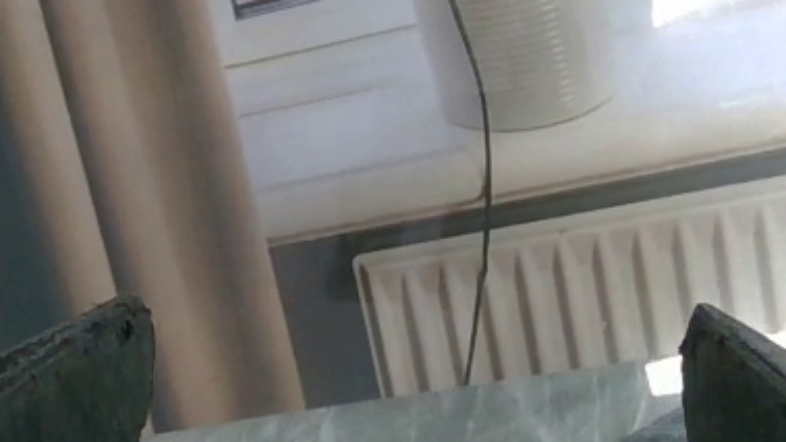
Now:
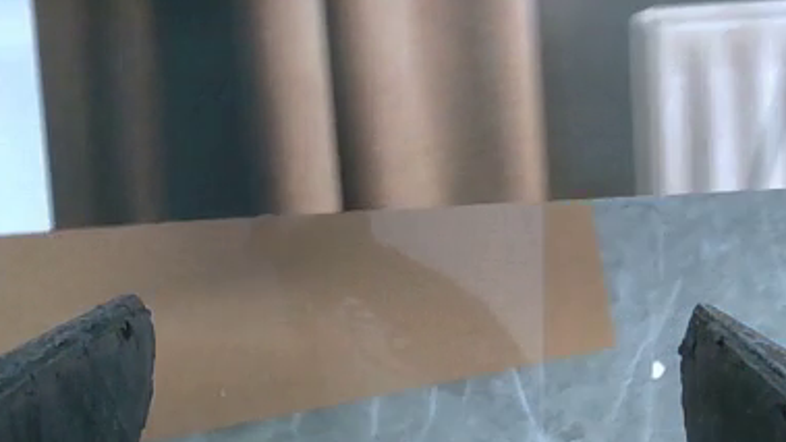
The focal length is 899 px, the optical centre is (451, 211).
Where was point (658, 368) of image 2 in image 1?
hidden
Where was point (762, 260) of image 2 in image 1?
out of view
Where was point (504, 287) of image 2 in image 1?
hidden
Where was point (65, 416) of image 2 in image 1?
on the gripper
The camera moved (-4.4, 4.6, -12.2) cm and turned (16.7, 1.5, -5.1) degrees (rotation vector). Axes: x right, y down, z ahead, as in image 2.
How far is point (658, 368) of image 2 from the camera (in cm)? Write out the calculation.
Match in image 1: hidden, so can't triangulate
Depth by eye ≈ 48.5 cm
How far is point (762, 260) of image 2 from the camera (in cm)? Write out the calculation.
Match in image 1: out of view, so can't triangulate
Depth by eye ≈ 54.0 cm
